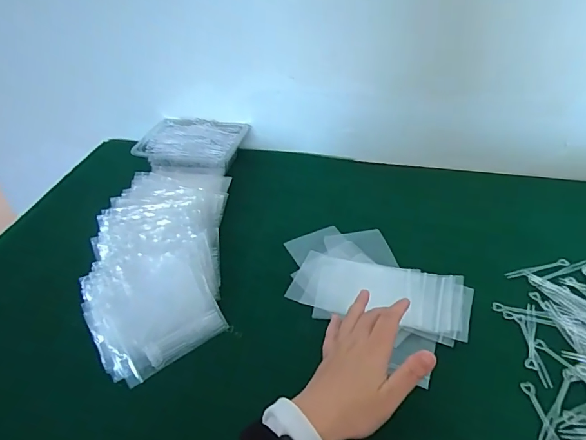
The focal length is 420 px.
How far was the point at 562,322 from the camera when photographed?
0.47 meters

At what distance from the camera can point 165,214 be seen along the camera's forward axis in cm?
53.5

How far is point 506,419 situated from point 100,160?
76.1cm

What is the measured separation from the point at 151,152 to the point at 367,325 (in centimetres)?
47.8

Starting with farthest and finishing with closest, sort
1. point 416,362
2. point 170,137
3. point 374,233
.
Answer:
point 170,137 > point 374,233 > point 416,362

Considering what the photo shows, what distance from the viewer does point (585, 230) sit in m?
0.58

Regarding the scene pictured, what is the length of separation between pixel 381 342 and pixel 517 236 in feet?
1.01

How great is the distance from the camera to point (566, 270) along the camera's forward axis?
530 mm

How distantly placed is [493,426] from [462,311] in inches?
4.56

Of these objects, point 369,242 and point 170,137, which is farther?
point 170,137

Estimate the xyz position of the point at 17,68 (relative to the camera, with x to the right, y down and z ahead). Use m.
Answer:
(-0.698, -0.385, 1.046)

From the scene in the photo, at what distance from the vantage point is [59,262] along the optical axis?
0.73 m

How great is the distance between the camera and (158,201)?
556 mm

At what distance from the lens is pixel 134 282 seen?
0.46 m

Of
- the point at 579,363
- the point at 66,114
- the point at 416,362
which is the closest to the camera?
the point at 416,362

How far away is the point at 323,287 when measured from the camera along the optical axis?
0.52 metres

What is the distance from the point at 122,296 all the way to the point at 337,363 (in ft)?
0.81

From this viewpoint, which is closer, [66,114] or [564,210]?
[564,210]

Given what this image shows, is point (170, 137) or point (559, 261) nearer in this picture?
point (559, 261)

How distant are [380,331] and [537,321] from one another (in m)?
0.21

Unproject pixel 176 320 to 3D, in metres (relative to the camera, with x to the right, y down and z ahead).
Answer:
(-0.129, 0.111, 0.465)

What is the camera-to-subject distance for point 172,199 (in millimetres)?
555

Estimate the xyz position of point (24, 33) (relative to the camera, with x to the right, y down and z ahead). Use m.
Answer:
(-0.712, -0.493, 1.096)
